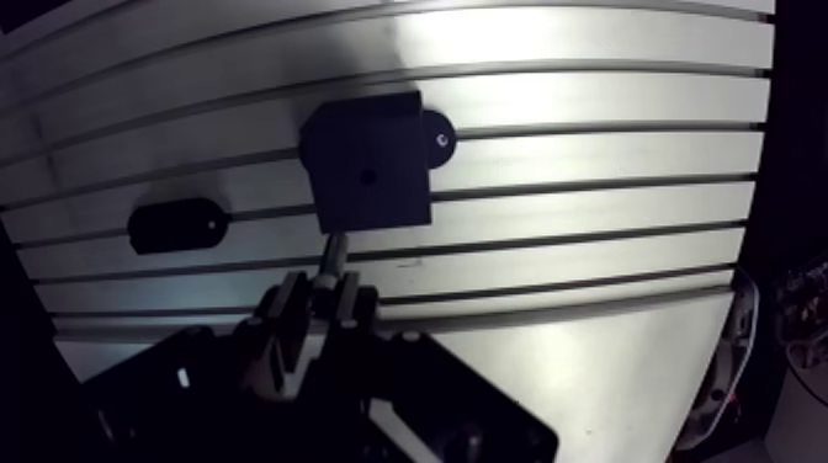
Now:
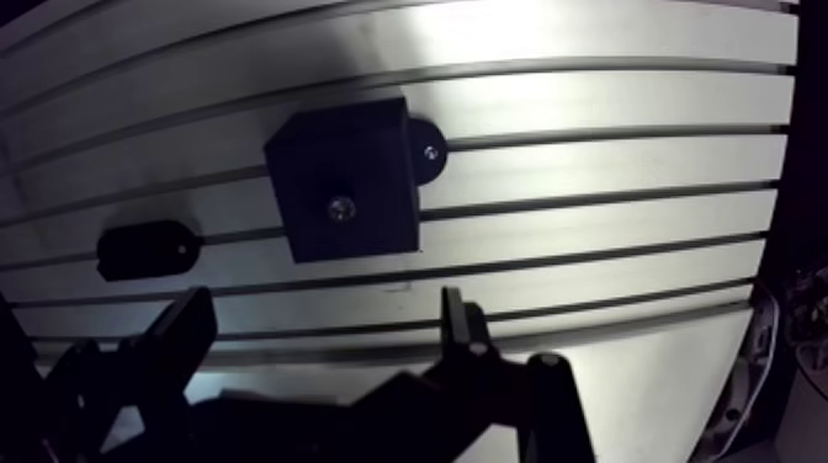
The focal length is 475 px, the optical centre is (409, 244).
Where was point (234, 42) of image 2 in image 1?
[269, 37]
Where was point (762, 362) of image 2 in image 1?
[743, 344]
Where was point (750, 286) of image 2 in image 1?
[732, 271]
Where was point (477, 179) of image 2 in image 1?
[482, 165]
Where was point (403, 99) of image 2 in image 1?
[418, 92]
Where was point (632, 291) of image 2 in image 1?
[622, 271]
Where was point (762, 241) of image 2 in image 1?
[741, 229]
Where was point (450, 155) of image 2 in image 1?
[458, 143]
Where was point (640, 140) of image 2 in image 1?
[629, 134]
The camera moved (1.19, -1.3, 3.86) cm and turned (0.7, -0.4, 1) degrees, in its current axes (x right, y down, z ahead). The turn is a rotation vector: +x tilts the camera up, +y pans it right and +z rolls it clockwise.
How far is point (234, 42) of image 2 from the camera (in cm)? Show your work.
Match in image 1: (269, 37)
Lens distortion: too large to triangulate
Depth by eye ≈ 27.1 cm
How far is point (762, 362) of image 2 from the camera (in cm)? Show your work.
Match in image 1: (743, 344)
Lens distortion: too large to triangulate
Depth by eye ≈ 38.1 cm
